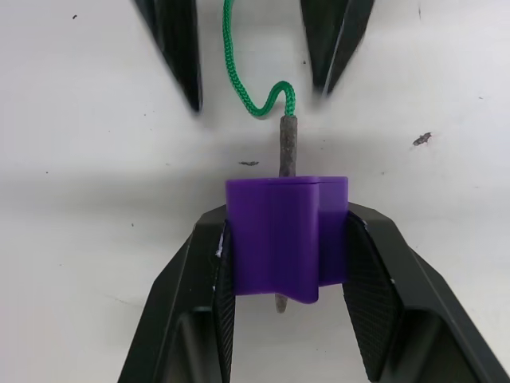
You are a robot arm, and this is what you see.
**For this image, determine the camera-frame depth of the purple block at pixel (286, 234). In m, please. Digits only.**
0.075

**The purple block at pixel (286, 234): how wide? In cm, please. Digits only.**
2.8

